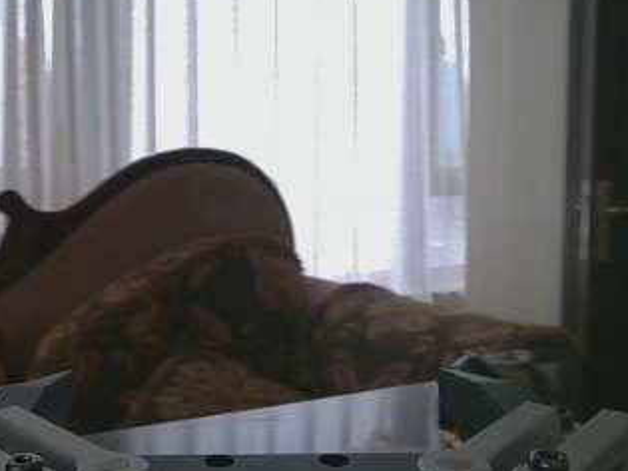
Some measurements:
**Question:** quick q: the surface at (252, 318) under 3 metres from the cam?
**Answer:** Yes

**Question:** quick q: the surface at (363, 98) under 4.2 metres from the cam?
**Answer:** Yes

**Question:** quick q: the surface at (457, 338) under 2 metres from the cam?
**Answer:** Yes

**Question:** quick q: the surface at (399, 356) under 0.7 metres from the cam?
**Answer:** No

